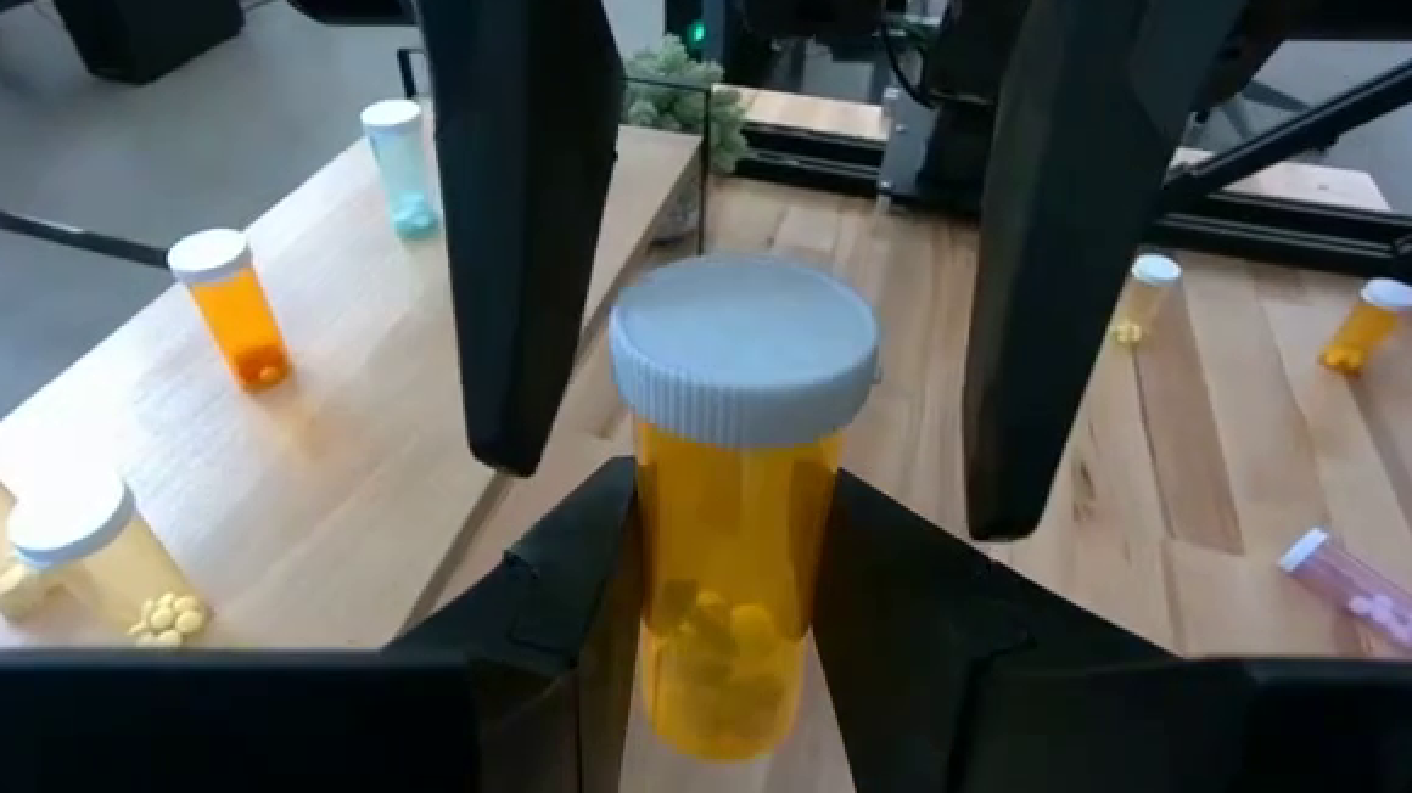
To grasp the orange bottle at x=237, y=305, what opening width is needed?
2.4 centimeters

how long is the orange bottle at x=237, y=305
6.5 centimeters

What depth does the camera see the white cap at x=743, y=356 at?
8.0 centimeters

Could you work out the distance between the orange bottle at x=237, y=305 and the white cap at x=743, y=356?
26.6 centimeters

i need the depth for the pale blue-green bottle at x=398, y=166
36.9 centimeters

